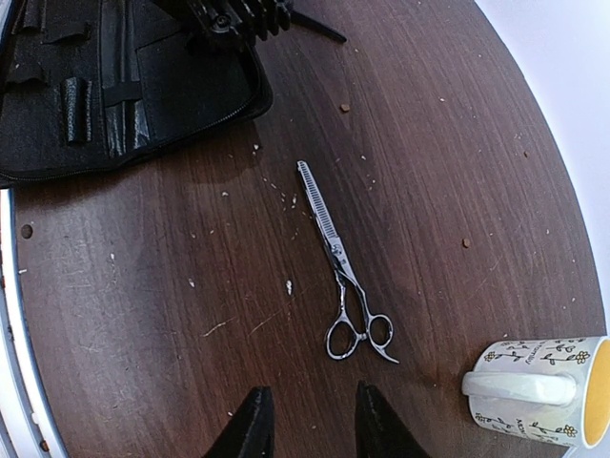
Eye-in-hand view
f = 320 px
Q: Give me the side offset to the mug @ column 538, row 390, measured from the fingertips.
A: 14.1 cm right.
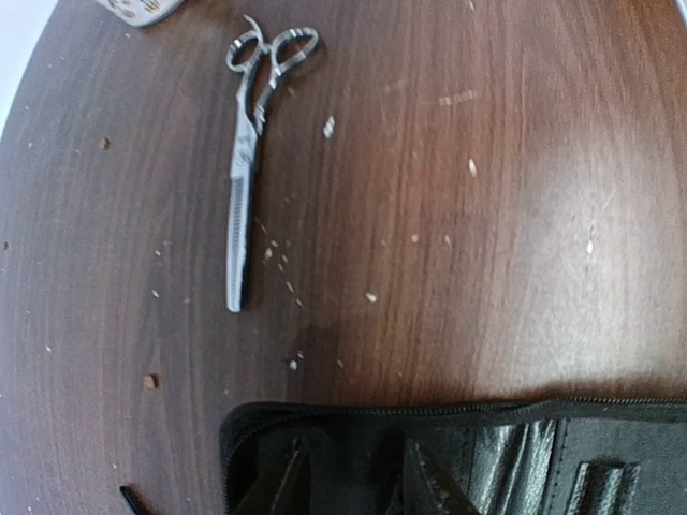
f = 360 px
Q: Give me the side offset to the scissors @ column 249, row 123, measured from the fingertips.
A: 5.2 cm left.
